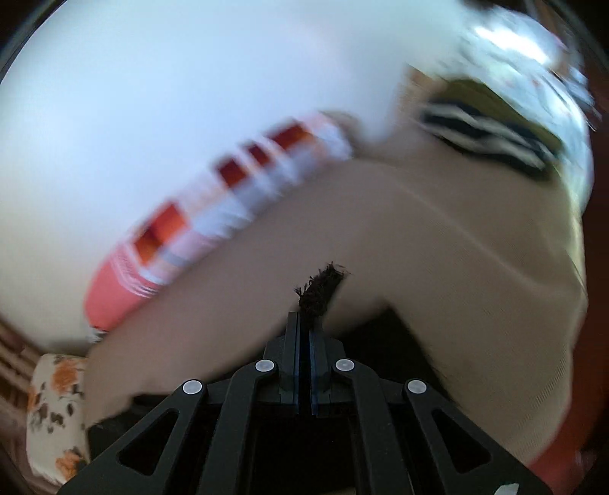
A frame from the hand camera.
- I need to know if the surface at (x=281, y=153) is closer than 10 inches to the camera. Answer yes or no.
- no
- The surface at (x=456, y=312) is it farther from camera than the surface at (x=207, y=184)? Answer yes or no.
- no
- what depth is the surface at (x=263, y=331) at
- I'd estimate 13.2 inches.
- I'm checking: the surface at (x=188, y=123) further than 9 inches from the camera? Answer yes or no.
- yes
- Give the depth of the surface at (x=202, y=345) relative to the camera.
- Approximately 14.6 inches.
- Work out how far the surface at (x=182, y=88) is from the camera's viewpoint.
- I'd estimate 14.1 inches.
